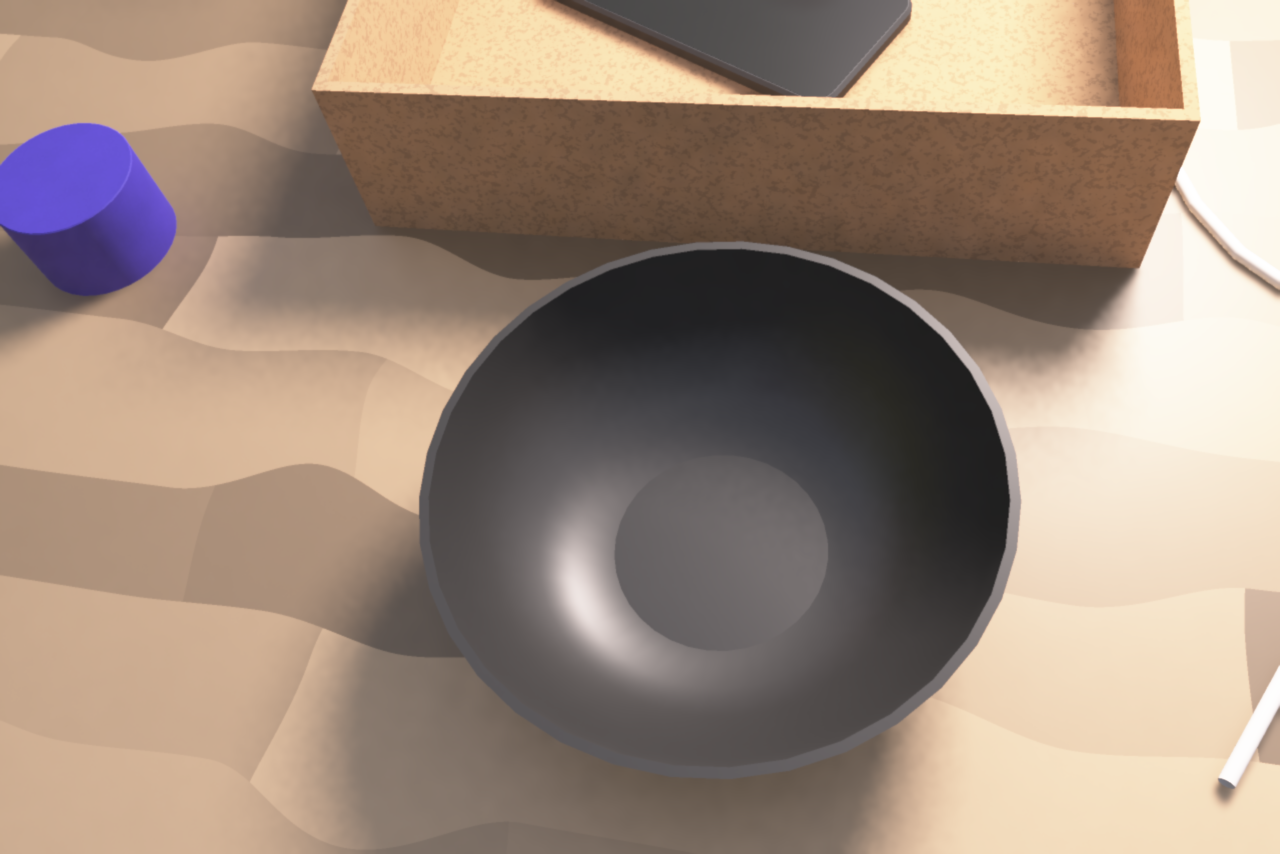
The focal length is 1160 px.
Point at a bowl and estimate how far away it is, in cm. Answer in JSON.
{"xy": [719, 510], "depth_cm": 39.5}
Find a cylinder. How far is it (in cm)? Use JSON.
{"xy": [85, 209], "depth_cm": 45.0}
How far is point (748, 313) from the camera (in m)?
0.400
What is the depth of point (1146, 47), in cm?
42.8
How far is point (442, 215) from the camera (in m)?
0.469
